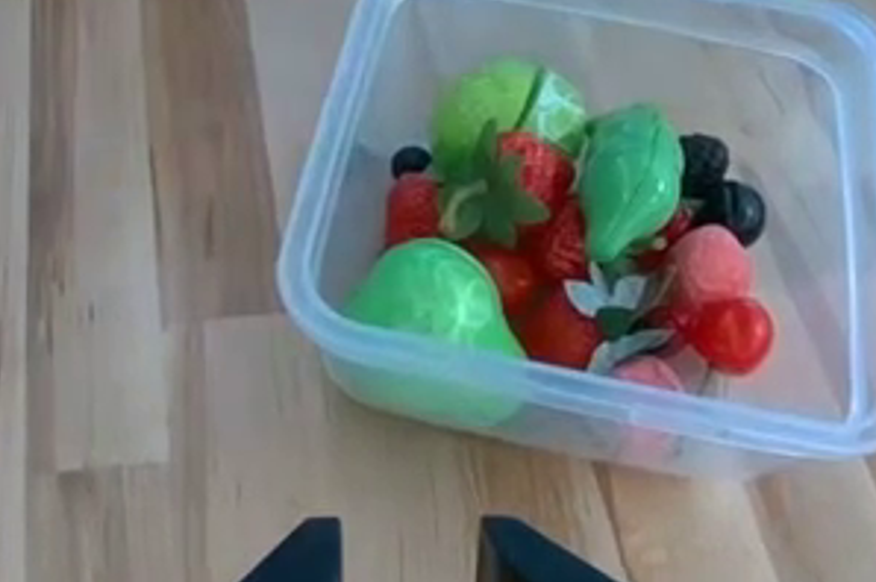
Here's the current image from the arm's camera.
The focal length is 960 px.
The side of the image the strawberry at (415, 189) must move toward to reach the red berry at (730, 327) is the right.
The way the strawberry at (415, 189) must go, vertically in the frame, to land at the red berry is down.
